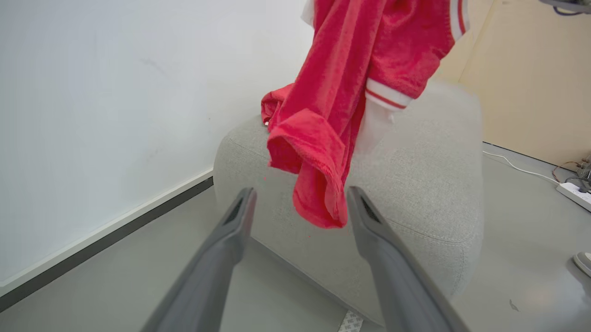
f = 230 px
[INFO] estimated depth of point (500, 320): 0.540 m
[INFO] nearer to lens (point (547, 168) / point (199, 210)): point (199, 210)
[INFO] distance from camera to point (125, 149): 0.546 m
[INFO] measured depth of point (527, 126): 1.275 m
